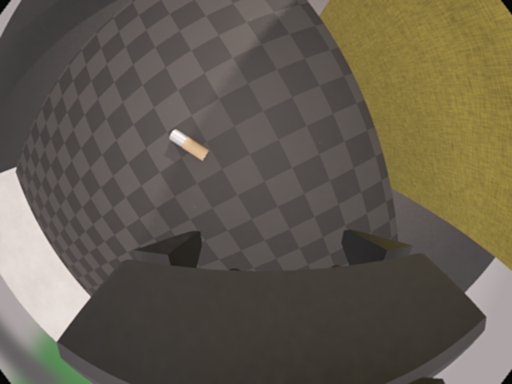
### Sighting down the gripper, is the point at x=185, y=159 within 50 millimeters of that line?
Nope.

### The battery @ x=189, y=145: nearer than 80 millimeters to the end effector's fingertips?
Nope.

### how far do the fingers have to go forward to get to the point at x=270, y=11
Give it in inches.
5.1 inches.

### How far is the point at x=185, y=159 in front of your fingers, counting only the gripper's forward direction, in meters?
0.134 meters.

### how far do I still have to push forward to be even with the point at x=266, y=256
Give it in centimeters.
14.0 centimeters.

